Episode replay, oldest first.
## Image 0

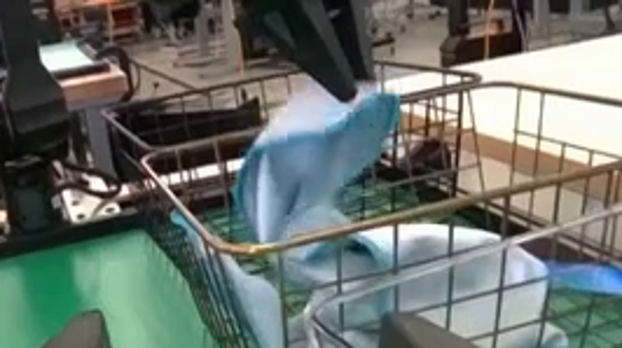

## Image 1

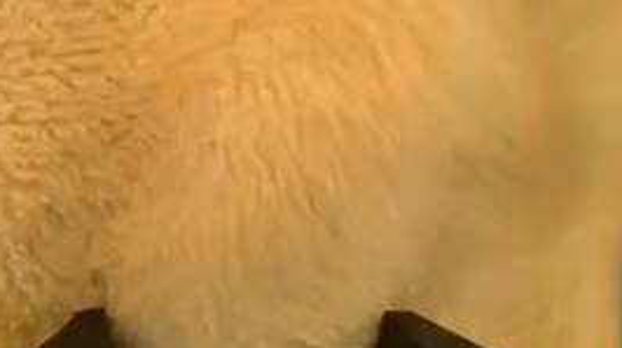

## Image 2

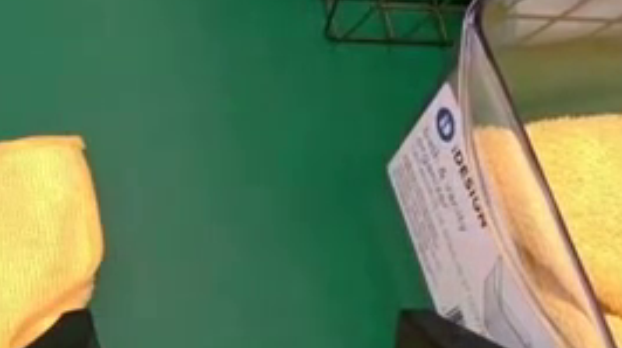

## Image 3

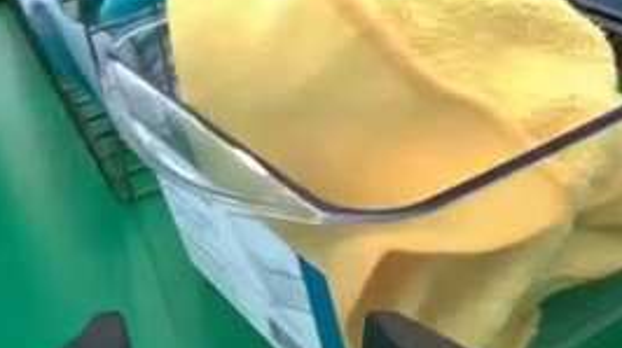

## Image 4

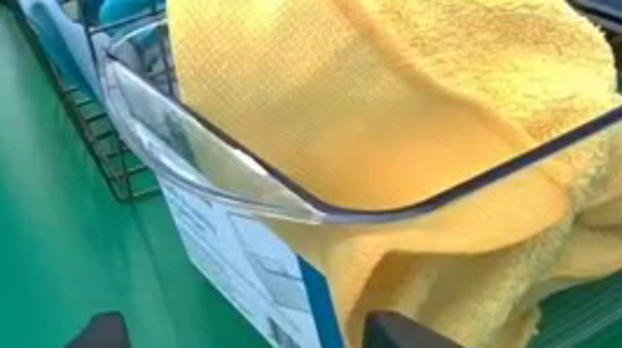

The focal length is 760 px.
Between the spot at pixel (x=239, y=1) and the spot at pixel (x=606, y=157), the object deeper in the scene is the spot at pixel (x=606, y=157).
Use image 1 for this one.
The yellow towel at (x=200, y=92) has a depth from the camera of eleven centimetres.
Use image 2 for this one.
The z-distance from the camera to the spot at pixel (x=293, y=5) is thirty-eight centimetres.
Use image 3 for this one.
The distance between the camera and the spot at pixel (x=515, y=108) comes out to twenty-five centimetres.
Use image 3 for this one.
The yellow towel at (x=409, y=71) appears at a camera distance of twenty-two centimetres.
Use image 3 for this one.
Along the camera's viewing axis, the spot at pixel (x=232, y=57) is twenty-one centimetres out.
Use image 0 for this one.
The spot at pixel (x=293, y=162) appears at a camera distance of forty-three centimetres.
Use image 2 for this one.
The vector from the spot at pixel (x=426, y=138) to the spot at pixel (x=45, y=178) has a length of fifteen centimetres.
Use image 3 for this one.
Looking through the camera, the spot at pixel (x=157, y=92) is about twenty-two centimetres away.
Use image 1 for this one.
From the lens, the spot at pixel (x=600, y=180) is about fourteen centimetres away.
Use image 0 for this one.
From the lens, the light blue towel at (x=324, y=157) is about forty-three centimetres away.
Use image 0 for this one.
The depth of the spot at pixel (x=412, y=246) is forty-five centimetres.
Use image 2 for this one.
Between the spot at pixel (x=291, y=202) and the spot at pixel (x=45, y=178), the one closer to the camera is the spot at pixel (x=45, y=178).
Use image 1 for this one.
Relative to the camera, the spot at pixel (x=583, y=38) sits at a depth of fourteen centimetres.
